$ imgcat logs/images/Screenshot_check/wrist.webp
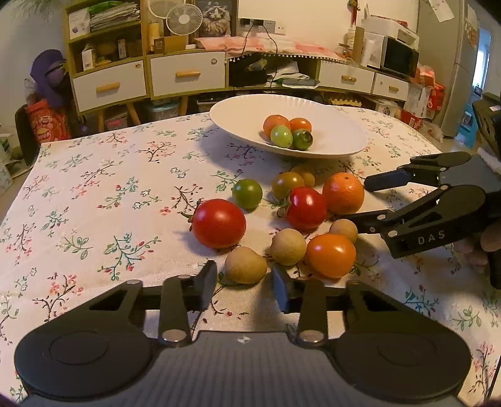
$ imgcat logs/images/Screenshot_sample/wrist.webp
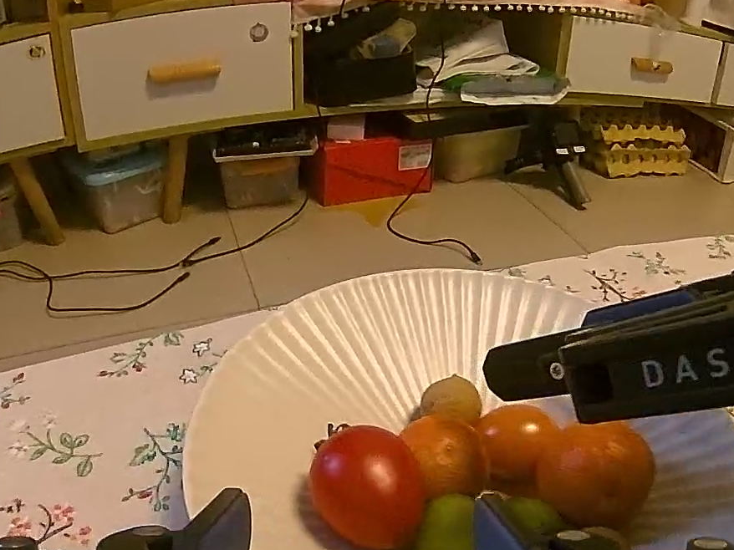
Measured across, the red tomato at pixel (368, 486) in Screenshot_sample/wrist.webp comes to 39 mm.
